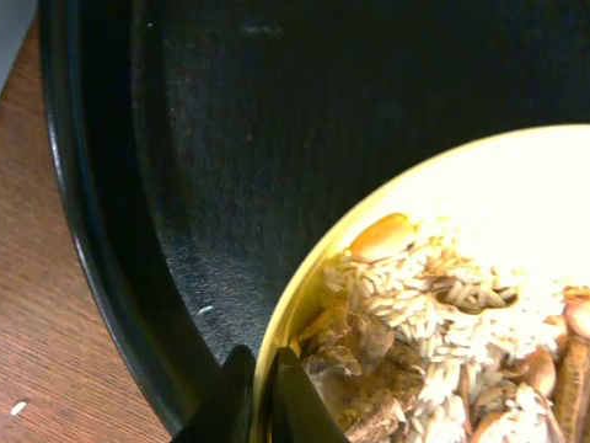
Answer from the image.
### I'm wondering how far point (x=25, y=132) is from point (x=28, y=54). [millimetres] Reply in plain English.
Roughly 23 millimeters.

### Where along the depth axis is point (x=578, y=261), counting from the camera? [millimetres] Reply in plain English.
Estimated at 108 millimeters.

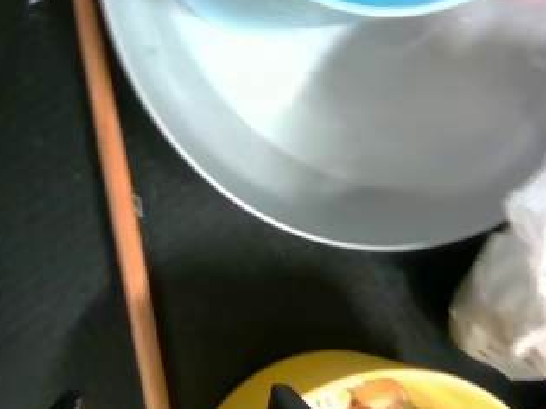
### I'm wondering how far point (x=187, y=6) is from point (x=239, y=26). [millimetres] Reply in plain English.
Roughly 18 millimeters.

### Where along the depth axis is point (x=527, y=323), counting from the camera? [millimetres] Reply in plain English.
Estimated at 178 millimeters.

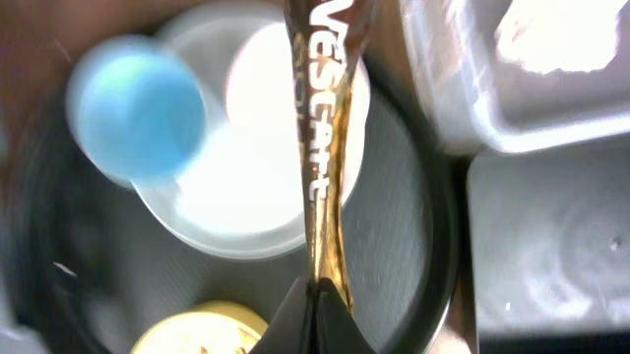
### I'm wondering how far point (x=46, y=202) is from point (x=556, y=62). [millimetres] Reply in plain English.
Roughly 441 millimeters.

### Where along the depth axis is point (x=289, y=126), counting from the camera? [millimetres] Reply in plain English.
Estimated at 179 millimeters.

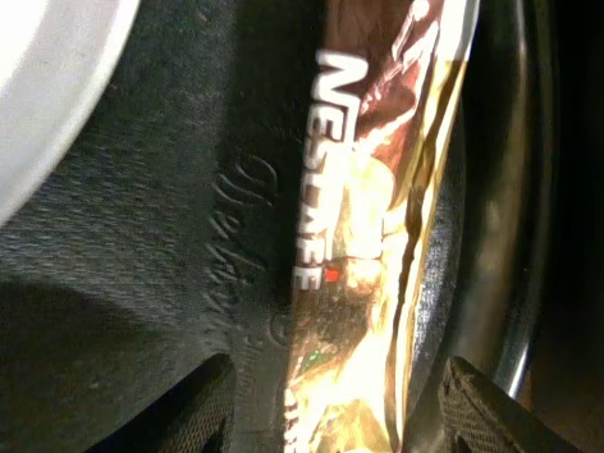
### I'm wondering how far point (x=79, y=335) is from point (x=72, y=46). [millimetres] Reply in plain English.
Roughly 68 millimeters.

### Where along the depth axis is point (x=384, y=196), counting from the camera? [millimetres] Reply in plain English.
Estimated at 86 millimeters.

